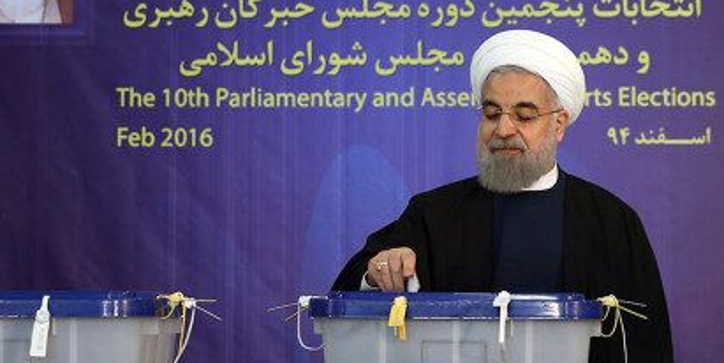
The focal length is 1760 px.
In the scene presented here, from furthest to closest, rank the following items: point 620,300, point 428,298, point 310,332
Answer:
point 310,332 > point 620,300 > point 428,298

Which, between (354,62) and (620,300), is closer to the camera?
(620,300)

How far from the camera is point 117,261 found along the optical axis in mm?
4823

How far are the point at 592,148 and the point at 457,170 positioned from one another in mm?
373

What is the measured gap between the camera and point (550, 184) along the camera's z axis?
4.09 metres

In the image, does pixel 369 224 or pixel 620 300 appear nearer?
pixel 620 300

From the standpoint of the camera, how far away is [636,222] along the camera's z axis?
160 inches

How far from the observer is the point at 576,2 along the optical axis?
15.7 ft

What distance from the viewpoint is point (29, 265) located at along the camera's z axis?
485 centimetres

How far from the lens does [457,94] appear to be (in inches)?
189

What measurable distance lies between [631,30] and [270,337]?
1288 mm

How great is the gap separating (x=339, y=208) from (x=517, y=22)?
27.5 inches

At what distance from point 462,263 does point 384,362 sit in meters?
0.75

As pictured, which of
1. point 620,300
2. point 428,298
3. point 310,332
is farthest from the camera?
point 310,332

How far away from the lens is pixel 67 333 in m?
3.31

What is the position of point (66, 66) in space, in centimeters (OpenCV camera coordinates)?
(-81, -32, 487)

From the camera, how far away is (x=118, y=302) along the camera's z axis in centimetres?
330

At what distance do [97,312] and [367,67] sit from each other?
1709 mm

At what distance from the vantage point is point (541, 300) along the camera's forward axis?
3.24 metres

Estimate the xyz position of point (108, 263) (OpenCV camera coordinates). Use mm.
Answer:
(-693, 224, 4823)

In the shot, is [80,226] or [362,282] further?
[80,226]

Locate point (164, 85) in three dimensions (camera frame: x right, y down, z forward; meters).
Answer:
(-0.54, -0.26, 4.84)

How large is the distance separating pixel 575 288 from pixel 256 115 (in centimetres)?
129
